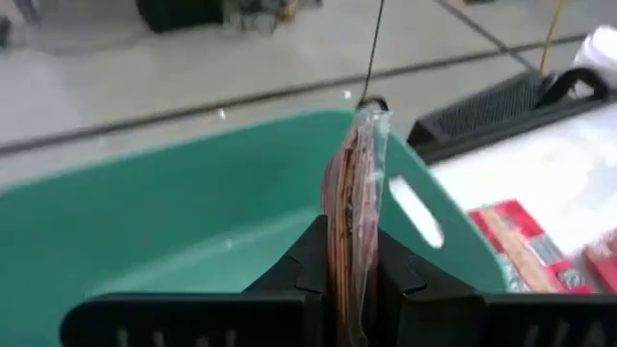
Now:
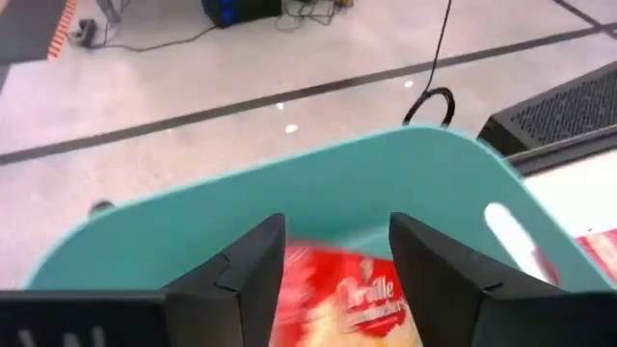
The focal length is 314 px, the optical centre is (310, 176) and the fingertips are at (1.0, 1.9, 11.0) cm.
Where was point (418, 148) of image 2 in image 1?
[332, 131]
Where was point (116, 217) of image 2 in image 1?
[22, 193]
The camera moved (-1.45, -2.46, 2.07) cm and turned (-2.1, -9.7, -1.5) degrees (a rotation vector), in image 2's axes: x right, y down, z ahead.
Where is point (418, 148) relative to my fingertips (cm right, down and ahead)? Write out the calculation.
Same point in image 1: (332, 131)
Lens distortion: small
With the camera's turn undone = (332, 131) rotated by (2.1, 9.7, 1.5) degrees = (388, 119)
Disparity in x = 388 - 418 = -30 px
Pixels from centre = 388 - 310 = 78 px
Depth = (focal length * move right - pixels from centre * move ahead) / disparity = (314 * (-1.45) - 78 * 2.07) / (-30) = (-455.3 - 161.46) / (-30) = -616.76 / (-30) = 20.6 cm
Right of the camera = (x - centre x) * depth / focal length = (418 - 310) * 20.6 / 314 = 7.1 cm
Down from the camera = (y - centre y) * depth / focal length = (148 - 176) * 20.6 / 314 = -1.8 cm
Offset = (right, down, depth) - fingertips = (7.1, -1.8, 20.6) - (1.0, 1.9, 11.0) = (6.1, -3.7, 9.6) cm
Between the fingers? no
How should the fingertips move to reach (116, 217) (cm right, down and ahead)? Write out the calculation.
Same point in image 1: (22, 193)
Lens distortion: small
With the camera's turn undone = (22, 193) rotated by (2.1, 9.7, 1.5) degrees = (107, 174)
Disparity in y = 174 - 217 = -43 px
Pixels from centre = 174 - 176 = -2 px
Depth = (focal length * move down - pixels from centre * move ahead) / disparity = (314 * (-2.46) - (-2) * 2.07) / (-43) = (-772.44 - (-4.14)) / (-43) = -768.3 / (-43) = 17.9 cm
Right of the camera ≈ -11.3 cm
Down from the camera ≈ 2.3 cm
Offset = (right, down, depth) - fingertips = (-11.3, 2.3, 17.9) - (1.0, 1.9, 11.0) = (-12.3, 0.4, 6.9) cm
Between the fingers? no
